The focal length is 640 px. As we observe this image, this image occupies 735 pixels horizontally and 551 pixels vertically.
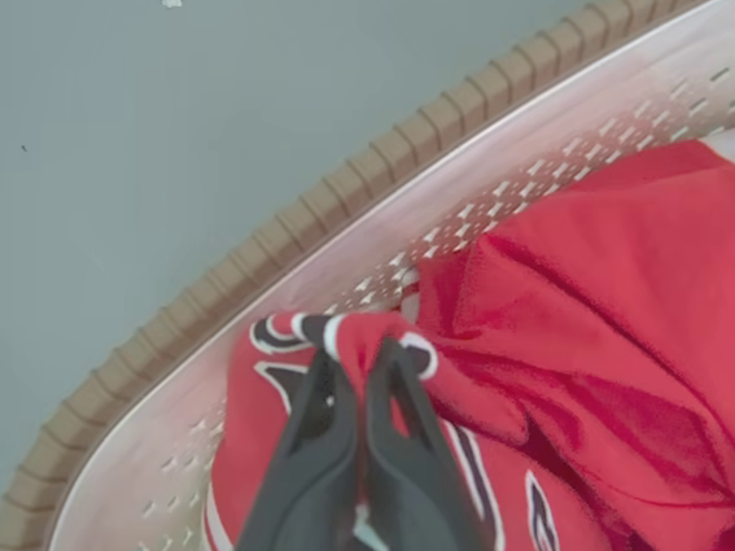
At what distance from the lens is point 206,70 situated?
0.305 m

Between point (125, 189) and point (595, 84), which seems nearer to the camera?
point (595, 84)

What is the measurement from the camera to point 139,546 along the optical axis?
15.8cm

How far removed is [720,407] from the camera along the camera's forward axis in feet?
0.465

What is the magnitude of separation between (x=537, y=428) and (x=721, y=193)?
72 mm

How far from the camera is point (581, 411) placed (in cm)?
15.0

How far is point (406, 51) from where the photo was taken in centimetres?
30.2

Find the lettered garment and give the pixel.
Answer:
[542, 545]

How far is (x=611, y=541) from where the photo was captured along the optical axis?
164 mm

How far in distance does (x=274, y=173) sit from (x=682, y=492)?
21.0 cm

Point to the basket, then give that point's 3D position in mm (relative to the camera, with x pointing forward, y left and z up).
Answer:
(451, 110), at (127, -17, 33)

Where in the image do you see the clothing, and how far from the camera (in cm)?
(711, 337), 14.2 cm

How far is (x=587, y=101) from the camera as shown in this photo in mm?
151

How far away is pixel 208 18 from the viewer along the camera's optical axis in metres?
0.310

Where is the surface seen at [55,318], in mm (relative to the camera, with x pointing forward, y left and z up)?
(285, 140, -19)

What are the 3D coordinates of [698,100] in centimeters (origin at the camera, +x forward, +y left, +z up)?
(17.4, -9.2, 4.9)

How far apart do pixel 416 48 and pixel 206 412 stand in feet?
0.690

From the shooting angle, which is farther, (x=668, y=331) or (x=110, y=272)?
(x=110, y=272)

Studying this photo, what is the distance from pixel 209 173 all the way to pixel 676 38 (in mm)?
209

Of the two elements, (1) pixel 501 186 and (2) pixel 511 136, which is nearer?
(2) pixel 511 136
